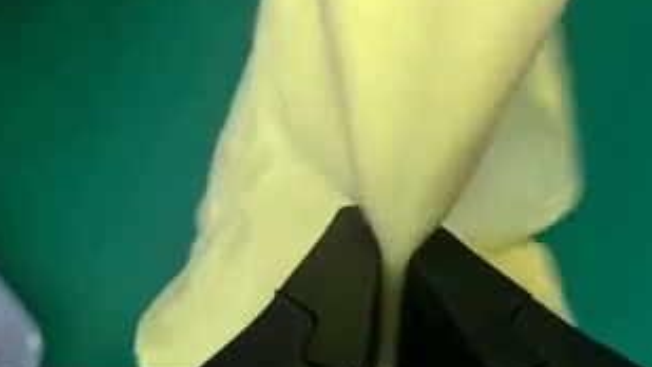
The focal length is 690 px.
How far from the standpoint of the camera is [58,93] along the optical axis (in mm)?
354

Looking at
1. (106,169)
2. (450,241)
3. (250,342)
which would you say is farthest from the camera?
(106,169)

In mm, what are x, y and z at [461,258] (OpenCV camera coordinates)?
(17, 9, 87)

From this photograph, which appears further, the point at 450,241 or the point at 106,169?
the point at 106,169

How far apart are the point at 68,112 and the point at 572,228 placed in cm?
26.0

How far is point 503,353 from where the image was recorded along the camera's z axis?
0.064 m

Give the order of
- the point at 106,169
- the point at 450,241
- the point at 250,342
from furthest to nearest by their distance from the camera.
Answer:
the point at 106,169
the point at 450,241
the point at 250,342

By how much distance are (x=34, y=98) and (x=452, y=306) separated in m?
0.334

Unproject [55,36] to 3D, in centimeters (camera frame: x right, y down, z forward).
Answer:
(-14.5, -7.8, 35.3)

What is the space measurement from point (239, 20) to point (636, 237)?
0.219 m

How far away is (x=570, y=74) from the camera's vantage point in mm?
328

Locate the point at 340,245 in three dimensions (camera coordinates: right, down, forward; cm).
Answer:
(0.2, 0.8, 9.0)

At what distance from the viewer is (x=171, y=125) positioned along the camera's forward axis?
348 mm

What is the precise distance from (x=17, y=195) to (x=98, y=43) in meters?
0.091

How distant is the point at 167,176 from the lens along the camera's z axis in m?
0.349

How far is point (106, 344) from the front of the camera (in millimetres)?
353

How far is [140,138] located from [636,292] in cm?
25.2

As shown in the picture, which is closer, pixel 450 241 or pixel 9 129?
pixel 450 241

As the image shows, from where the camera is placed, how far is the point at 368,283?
3.11 inches

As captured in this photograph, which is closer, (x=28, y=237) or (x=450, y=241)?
(x=450, y=241)

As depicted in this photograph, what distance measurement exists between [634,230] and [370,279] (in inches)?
11.16

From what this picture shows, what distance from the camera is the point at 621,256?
12.93 inches

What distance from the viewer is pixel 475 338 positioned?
67 mm
